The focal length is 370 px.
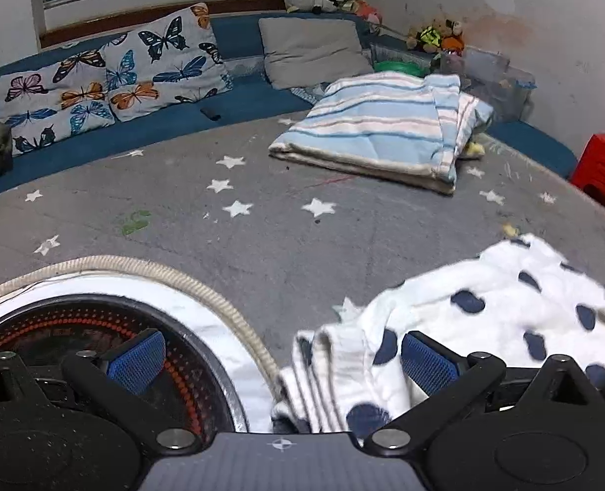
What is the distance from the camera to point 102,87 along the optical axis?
144.4cm

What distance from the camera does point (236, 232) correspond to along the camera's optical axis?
0.310 m

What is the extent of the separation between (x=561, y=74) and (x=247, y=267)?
1899 mm

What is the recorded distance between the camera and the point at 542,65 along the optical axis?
55.63 inches

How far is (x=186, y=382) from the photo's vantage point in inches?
8.07

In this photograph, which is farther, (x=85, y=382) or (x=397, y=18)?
(x=397, y=18)

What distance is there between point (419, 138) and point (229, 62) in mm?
1753

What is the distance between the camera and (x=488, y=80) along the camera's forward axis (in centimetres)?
149.5

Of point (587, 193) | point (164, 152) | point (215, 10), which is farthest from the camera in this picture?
point (215, 10)

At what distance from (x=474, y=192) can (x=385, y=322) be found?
27.6cm

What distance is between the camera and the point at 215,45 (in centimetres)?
166.4

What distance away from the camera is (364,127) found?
0.404m

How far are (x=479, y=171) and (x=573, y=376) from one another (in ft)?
1.315

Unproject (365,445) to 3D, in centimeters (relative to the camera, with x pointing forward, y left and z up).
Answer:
(6.2, -1.2, -3.8)

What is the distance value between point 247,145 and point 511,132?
4.948 ft

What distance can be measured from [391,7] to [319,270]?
2.556 metres

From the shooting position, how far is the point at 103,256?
0.280 metres

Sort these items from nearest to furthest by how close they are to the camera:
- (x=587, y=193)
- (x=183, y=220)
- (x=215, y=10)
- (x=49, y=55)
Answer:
(x=183, y=220), (x=587, y=193), (x=49, y=55), (x=215, y=10)

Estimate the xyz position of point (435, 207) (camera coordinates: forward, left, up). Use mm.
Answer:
(355, -134, 38)

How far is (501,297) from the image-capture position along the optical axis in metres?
0.205

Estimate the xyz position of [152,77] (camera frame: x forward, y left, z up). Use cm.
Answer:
(154.1, 71.4, 81.1)

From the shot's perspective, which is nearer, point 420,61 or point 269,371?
point 269,371

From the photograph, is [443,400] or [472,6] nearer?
[443,400]
